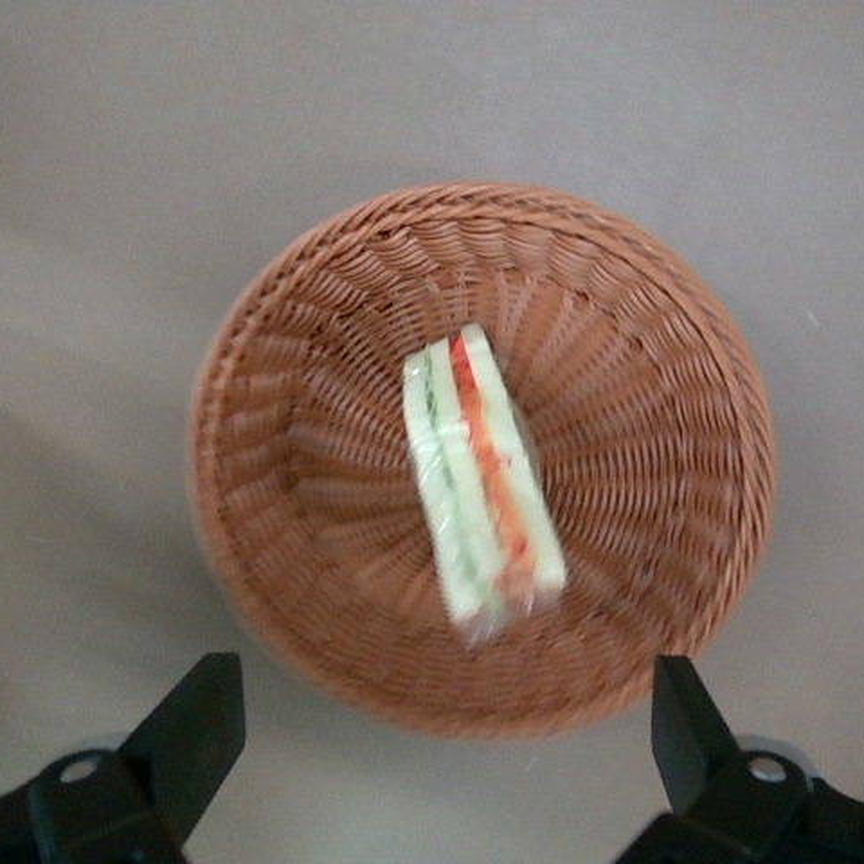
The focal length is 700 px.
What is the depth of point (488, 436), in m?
0.31
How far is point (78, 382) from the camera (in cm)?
40.7
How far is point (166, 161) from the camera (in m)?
0.37
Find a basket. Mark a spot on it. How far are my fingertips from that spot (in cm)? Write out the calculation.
Where the fingertips would meet: at (453, 665), depth ~ 16.3 cm
Basket: at (630, 373), depth ~ 37.1 cm
Forward = object depth - fingertip depth = 37.1 - 16.3 = 20.8 cm
Right of the fingertips ~ 7.9 cm
Down from the fingertips ~ -8.9 cm
Total distance = sqrt(forward**2 + right**2 + down**2) = sqrt(20.8**2 + 7.9**2 + (-8.9)**2) = 24.0 cm
